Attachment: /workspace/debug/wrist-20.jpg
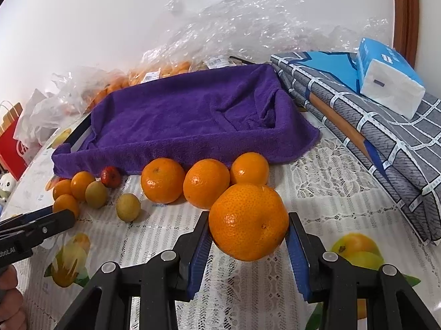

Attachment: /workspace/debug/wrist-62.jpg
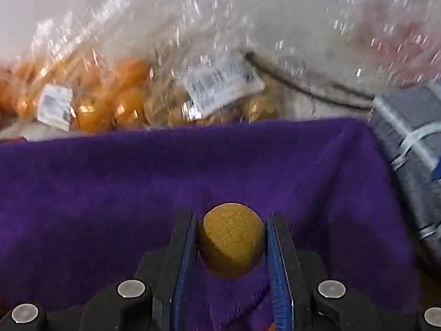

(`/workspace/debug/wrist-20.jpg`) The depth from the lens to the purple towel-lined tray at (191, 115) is 267 millimeters.
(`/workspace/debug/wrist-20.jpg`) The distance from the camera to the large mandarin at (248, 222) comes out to 95 millimeters.
